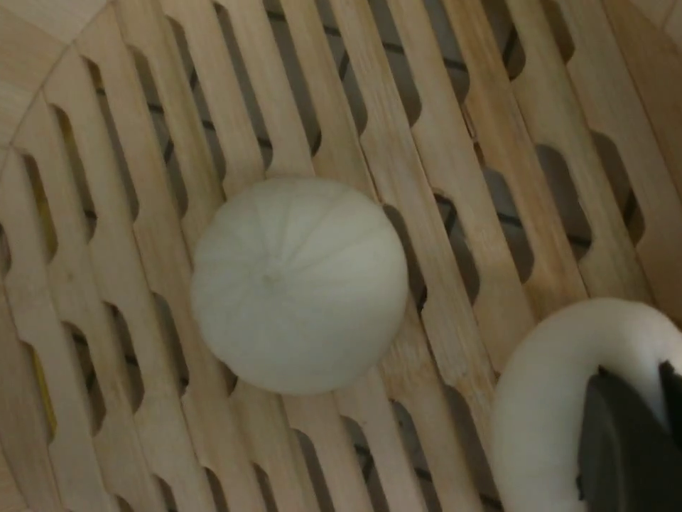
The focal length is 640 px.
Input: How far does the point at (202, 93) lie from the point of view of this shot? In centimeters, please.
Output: about 20.2 cm
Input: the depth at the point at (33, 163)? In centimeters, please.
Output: about 20.6 cm
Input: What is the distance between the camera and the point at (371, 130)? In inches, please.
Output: about 7.4 in
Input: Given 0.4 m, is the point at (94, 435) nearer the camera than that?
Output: yep
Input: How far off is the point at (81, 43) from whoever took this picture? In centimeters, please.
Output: about 19.6 cm
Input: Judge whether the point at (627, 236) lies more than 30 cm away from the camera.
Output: nope
